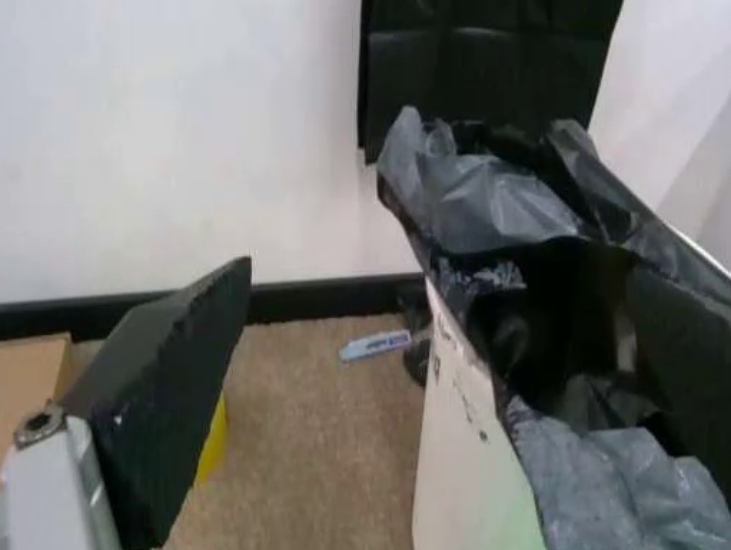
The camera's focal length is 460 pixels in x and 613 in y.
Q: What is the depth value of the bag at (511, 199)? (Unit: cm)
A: ~30.5 centimeters
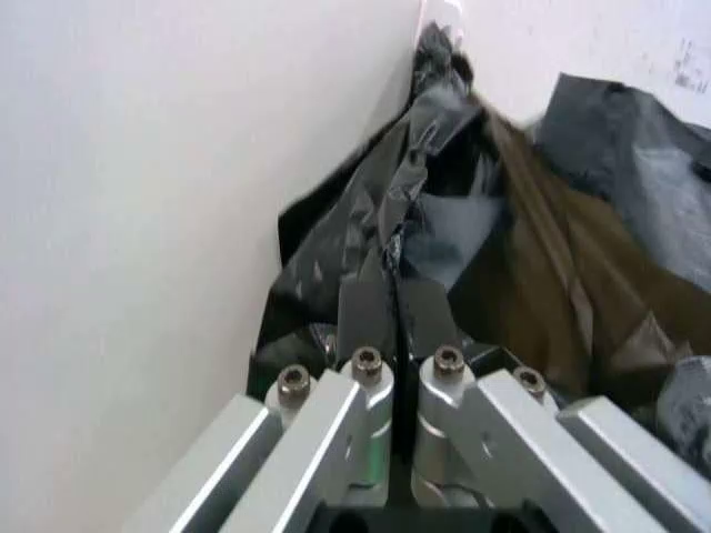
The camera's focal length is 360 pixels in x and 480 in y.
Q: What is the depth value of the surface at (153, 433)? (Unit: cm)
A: ~37.7 centimeters
